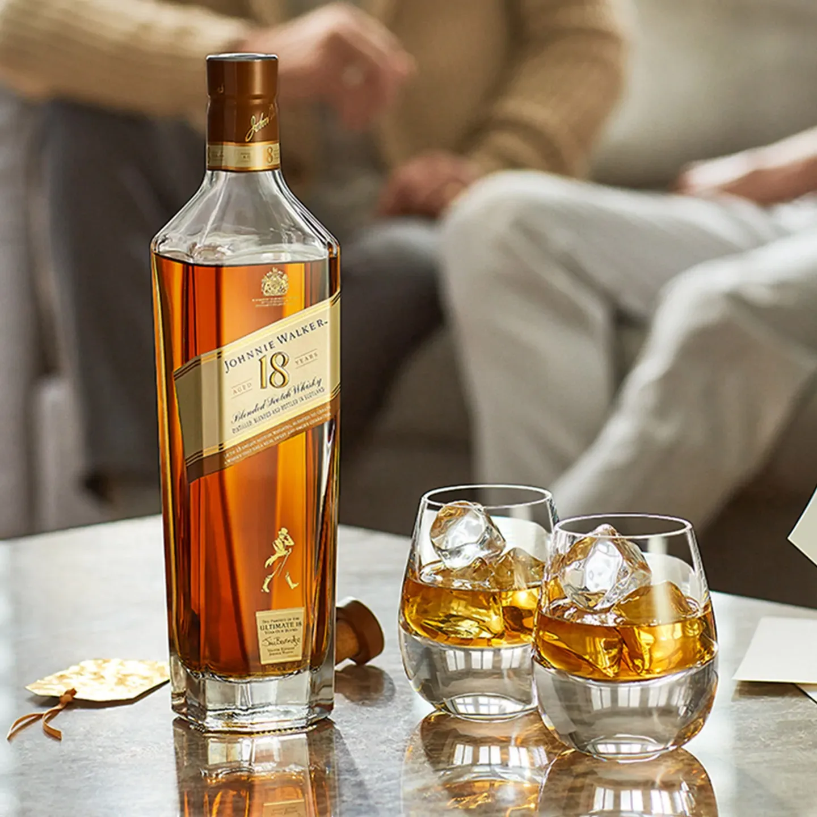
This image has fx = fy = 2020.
Query: Looking at the whisky bottle seen at (x=249, y=426), how wide is it in centimeters? Answer in JSON.
Result: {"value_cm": 7.9}
Query: What does the ice cube seen at (x=602, y=569) measure across in centimeters? Answer in JSON.
Result: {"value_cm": 3.7}
Query: Determine the physical width of the round-bottomed glass seen at (x=624, y=636). I need it in centimeters. Answer in JSON.
Result: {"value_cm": 7.7}
